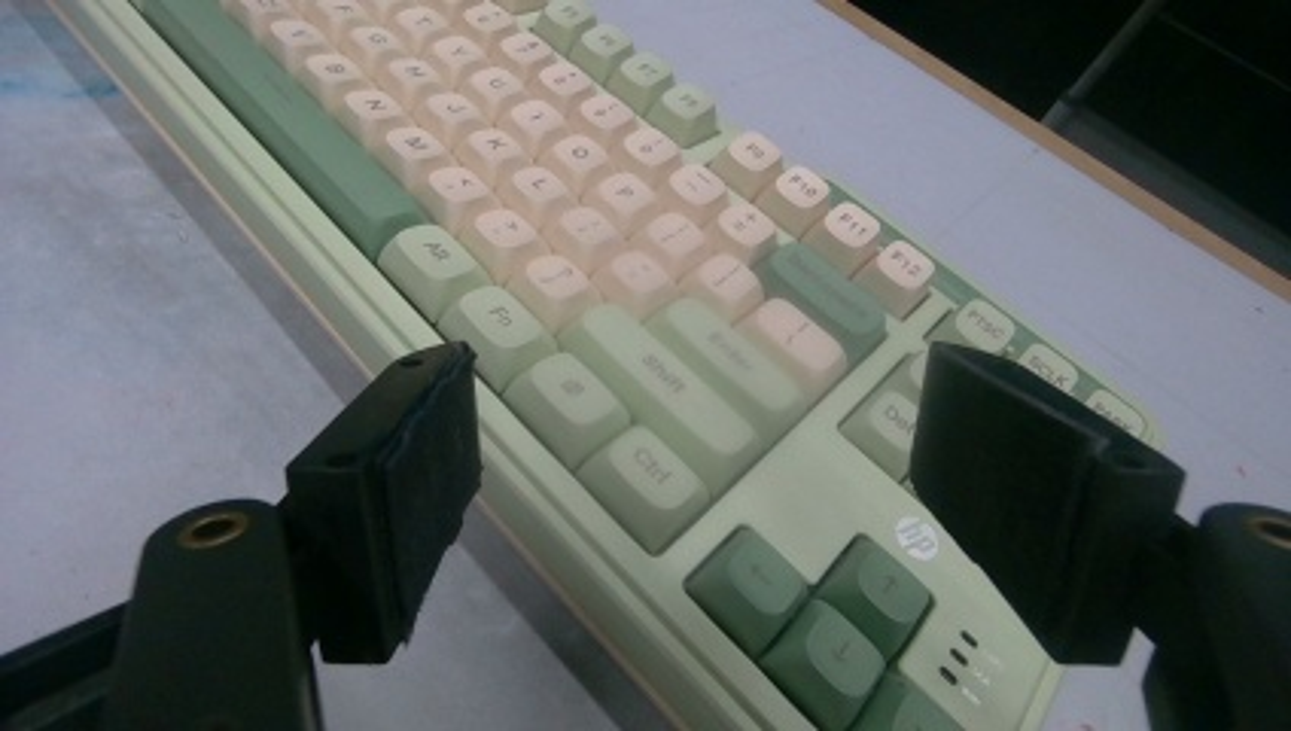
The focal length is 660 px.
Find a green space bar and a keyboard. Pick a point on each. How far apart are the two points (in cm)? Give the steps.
Green space bar: pixel (324, 159), depth: about 16.3 cm
Keyboard: pixel (500, 190), depth: about 17.6 cm
Gap across the image: about 4.1 cm
Depth gap = 17.6 - 16.3 = 1.3 cm
Total distance = sqrt(gap across the image^2 + depth gap^2) = sqrt(4.1^2 + 1.3^2) = 4.3 cm
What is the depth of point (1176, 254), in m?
0.331
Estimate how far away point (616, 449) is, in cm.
13.3
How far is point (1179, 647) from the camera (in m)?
0.062
